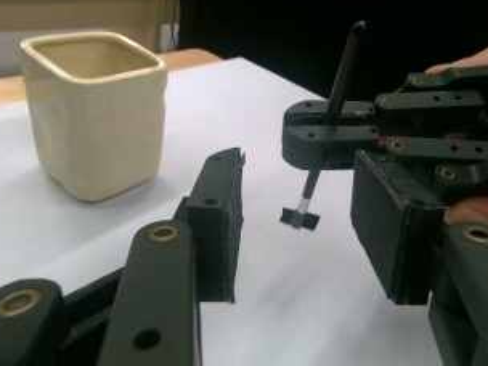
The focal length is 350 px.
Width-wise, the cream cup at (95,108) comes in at 9.8 cm.
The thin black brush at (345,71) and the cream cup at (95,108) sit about 16.4 cm from each other.
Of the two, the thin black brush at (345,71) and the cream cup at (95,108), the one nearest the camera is the thin black brush.
